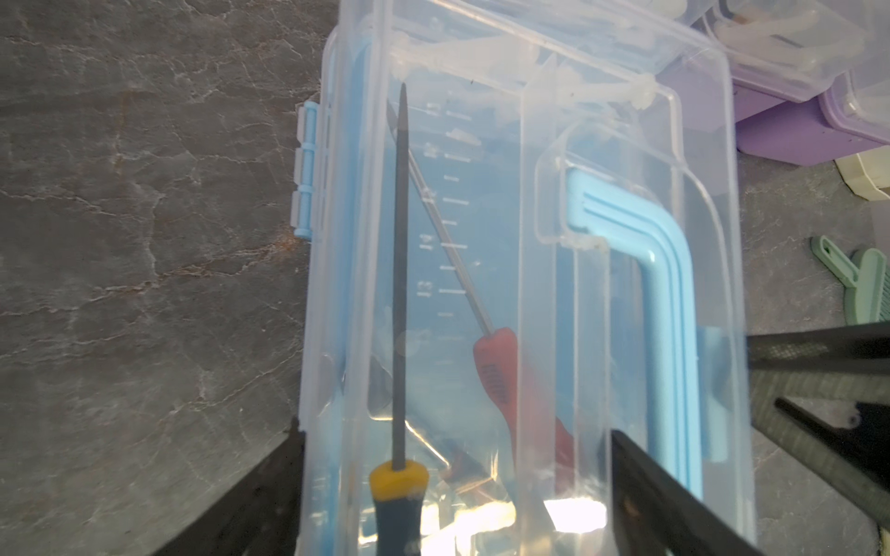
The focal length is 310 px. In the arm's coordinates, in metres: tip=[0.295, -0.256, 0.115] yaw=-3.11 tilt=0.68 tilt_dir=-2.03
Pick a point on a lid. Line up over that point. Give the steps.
Lid: at (792, 43)
Spot straight below the gripper: (387, 383)
Offset right in the picture ≈ 0.239 m
Offset up in the picture ≈ 0.202 m
Picture right, in the arm's axes = (cos(yaw), sin(yaw)) = (cos(-3.11), sin(-3.11)) = (-1.000, -0.032)
Picture up, in the arm's axes = (-sin(yaw), cos(yaw)) = (0.032, -1.000)
Move = offset right × picture right + offset up × picture up = 0.239 × (-1.000, -0.032) + 0.202 × (0.032, -1.000) = (-0.233, -0.210) m
Target = tip + move = (0.295, -0.256) + (-0.233, -0.210) = (0.062, -0.466) m
Distance to move = √((-0.233)² + (-0.210)²) = 0.314 m
Lined up before moving (within 0.02 m)? 0.314 ≥ 0.02, so no
